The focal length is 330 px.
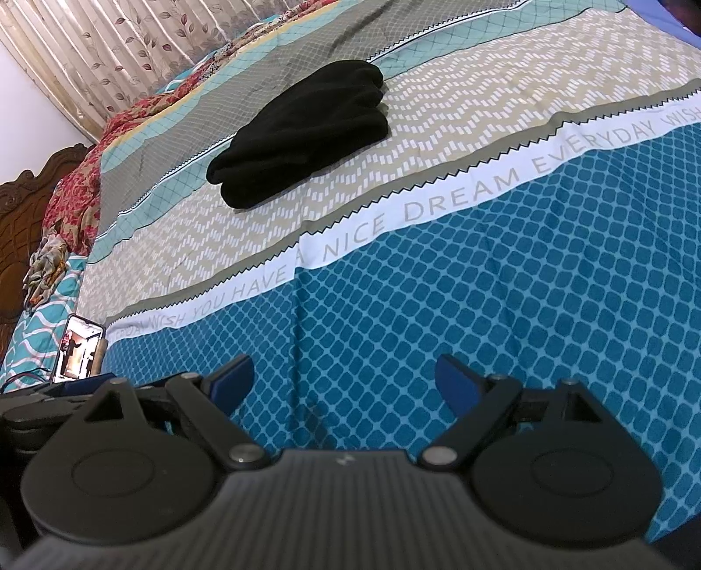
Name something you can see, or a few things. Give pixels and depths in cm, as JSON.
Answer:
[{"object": "curtain", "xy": [109, 57], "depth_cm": 84.8}]

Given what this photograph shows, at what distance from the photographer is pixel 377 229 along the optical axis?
0.777 ft

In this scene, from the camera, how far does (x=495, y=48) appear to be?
320mm

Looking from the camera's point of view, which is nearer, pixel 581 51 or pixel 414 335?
pixel 414 335

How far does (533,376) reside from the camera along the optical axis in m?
0.135

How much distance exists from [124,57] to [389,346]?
1.517 meters

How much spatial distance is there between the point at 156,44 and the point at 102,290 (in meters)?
1.037

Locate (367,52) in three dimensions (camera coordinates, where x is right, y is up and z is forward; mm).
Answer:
(35, 380, 440)

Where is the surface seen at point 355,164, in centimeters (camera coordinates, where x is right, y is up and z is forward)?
(1.0, 11.9, 30.9)

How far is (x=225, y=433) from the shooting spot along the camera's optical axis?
0.208 feet

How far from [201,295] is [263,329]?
0.430 feet

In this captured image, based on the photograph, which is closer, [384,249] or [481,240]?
[481,240]

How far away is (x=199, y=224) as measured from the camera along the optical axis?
42.3 cm

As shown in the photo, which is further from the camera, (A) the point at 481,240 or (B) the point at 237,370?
(A) the point at 481,240

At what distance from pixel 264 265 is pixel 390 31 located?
17.38 inches

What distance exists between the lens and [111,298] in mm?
483

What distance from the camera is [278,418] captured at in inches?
7.68

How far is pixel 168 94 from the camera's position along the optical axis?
3.086 feet
